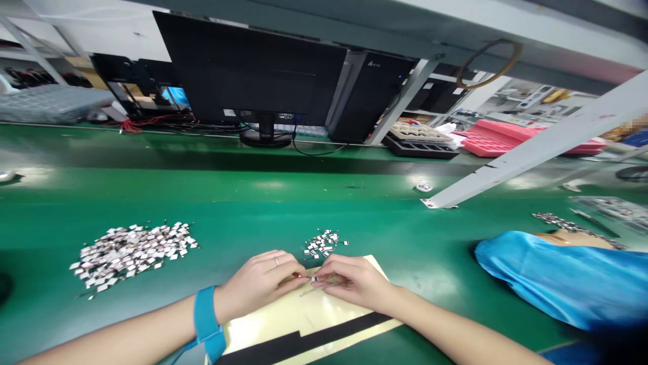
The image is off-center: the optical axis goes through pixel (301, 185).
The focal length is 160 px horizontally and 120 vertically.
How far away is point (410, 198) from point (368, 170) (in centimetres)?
20.7

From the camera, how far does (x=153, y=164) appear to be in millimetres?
631

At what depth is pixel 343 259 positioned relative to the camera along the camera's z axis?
217 mm

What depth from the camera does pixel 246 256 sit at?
0.858 ft

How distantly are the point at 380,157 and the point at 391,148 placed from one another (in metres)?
0.08

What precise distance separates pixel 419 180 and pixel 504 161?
0.22 meters

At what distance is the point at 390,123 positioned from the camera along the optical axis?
0.61 meters

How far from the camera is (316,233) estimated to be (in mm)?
310

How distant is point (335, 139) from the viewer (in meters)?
0.68

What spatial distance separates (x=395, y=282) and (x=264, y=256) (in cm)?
22.8

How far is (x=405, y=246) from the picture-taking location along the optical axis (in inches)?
12.40

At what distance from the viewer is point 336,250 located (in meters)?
0.29

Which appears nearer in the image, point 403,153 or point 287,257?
point 287,257

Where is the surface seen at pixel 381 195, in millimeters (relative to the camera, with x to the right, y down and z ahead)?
(226, 36, 442)

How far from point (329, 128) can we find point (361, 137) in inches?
5.76

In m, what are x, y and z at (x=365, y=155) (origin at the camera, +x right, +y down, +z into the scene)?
(0.264, -0.163, 0.648)

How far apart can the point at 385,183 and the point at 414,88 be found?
41.5cm

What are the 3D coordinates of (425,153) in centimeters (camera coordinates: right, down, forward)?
(51.5, -17.4, 65.3)

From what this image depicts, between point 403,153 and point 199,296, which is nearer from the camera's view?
point 199,296

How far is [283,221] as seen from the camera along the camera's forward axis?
32.6 centimetres
